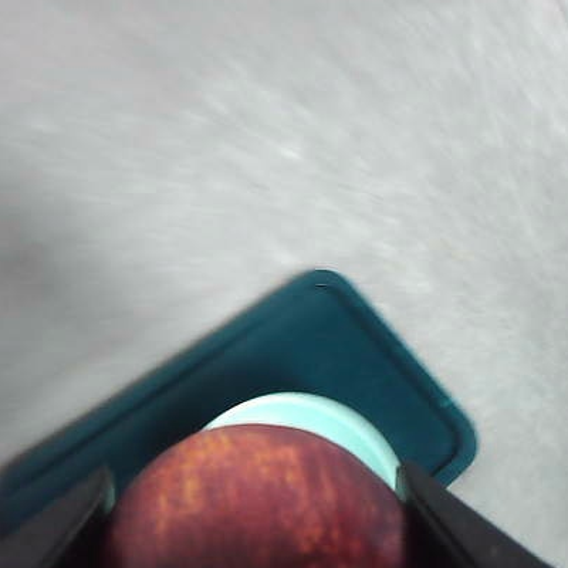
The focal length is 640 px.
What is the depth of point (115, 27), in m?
0.498
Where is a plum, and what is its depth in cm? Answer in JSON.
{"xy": [256, 543], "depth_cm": 8.5}
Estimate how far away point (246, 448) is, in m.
0.096
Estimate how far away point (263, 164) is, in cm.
47.5
